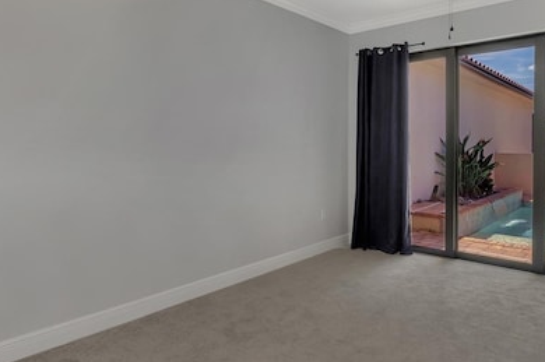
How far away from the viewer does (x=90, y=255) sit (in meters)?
2.80

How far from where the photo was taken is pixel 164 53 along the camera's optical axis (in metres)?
3.03

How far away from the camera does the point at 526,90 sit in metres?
3.73

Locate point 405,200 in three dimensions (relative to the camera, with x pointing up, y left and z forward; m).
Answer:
(-0.20, -1.46, 4.40)

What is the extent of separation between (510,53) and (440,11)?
816mm

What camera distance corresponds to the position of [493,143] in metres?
4.16

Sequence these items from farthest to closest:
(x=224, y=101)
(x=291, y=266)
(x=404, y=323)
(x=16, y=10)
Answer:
(x=291, y=266), (x=224, y=101), (x=404, y=323), (x=16, y=10)

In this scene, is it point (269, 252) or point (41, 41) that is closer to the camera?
point (41, 41)

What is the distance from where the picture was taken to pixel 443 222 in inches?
177

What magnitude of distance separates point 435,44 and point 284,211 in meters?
2.37

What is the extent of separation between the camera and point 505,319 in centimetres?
282

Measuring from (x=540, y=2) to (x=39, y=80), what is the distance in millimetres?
4019

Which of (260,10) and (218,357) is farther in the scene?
(260,10)

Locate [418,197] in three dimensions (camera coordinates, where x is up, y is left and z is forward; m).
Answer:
(-0.19, -1.76, 4.84)

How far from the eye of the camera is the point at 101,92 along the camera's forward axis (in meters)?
2.74

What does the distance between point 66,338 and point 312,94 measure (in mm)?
3029

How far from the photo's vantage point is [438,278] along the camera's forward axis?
3679 mm

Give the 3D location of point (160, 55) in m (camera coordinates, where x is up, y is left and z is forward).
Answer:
(0.93, 0.81, 3.01)

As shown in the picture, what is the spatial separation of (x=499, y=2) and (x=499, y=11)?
0.30 feet

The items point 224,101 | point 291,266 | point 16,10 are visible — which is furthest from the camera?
point 291,266

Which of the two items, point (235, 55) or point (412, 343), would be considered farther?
point (235, 55)

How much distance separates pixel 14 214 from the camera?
2.47m

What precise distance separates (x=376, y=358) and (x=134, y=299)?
5.51 feet
